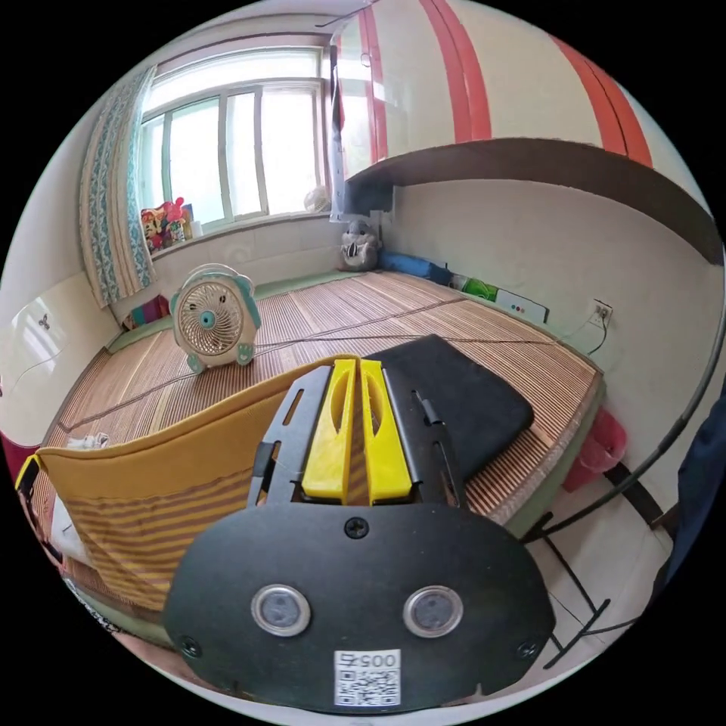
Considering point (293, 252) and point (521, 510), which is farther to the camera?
point (293, 252)

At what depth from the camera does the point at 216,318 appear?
1.952 ft

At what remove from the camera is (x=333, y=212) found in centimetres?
136.3

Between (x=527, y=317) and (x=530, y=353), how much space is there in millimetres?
550

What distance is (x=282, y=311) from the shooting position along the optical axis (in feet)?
3.571

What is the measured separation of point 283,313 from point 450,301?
2.907ft

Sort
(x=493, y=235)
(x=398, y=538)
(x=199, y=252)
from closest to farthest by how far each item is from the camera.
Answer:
1. (x=398, y=538)
2. (x=493, y=235)
3. (x=199, y=252)

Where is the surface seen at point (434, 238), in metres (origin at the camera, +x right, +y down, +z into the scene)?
(0.523, -0.975, 1.418)

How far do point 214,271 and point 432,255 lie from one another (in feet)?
4.922

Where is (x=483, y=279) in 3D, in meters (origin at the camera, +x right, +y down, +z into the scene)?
(0.768, -0.563, 1.203)

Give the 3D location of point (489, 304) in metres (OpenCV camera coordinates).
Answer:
(0.666, -0.330, 1.008)

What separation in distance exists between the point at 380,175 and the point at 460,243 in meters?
0.735

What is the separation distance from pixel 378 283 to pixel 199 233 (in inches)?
59.60

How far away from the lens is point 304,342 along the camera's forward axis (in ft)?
2.543

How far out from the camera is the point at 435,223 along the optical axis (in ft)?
4.401

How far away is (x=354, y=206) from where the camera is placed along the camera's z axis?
4.610ft

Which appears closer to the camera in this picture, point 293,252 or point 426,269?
point 426,269

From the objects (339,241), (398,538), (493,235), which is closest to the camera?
(398,538)

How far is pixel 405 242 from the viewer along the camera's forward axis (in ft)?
5.547

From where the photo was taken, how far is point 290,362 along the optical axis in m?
0.676

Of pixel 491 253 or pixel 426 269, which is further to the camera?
pixel 426 269

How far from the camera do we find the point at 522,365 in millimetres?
594

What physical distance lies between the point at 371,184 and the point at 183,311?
1.617 metres
